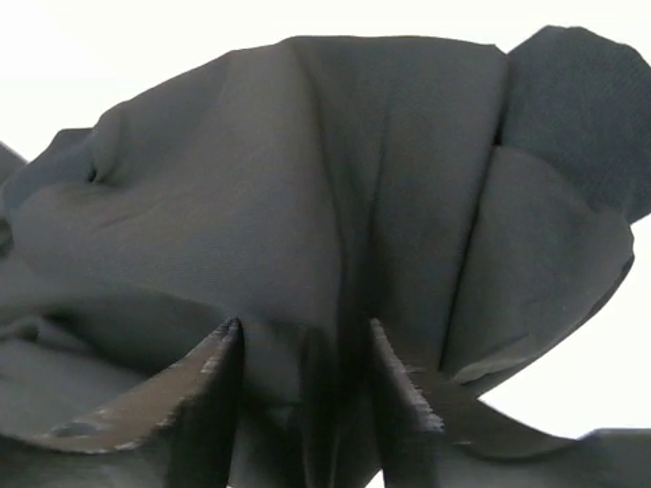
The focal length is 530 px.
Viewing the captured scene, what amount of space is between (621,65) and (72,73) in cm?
30.6

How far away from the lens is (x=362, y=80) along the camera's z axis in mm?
183

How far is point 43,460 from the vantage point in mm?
42

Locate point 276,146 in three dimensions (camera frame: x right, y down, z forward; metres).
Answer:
(-0.015, -0.030, 0.166)

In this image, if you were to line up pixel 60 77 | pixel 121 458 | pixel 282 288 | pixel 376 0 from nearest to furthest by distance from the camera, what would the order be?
pixel 121 458 < pixel 282 288 < pixel 376 0 < pixel 60 77

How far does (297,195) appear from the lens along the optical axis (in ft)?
0.520

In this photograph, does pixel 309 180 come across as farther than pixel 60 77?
No

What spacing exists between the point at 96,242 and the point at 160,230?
30 millimetres

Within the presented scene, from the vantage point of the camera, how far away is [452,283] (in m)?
0.165

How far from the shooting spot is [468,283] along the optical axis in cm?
16.8

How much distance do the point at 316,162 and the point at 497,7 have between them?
5.30 inches

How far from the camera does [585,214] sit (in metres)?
0.170

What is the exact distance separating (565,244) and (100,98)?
0.278 meters

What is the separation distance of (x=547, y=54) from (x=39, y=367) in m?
0.241

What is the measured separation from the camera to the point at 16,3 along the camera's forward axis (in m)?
0.366

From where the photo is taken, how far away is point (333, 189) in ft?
0.538

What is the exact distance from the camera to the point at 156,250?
0.173 metres

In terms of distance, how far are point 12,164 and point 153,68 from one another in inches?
4.48

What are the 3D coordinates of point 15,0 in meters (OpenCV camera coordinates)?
(-0.214, -0.168, 0.366)

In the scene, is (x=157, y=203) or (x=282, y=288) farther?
(x=157, y=203)

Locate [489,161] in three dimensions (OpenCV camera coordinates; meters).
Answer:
(0.052, -0.026, 0.171)

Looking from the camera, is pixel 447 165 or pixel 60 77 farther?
pixel 60 77

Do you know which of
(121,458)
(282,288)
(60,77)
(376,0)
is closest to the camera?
(121,458)
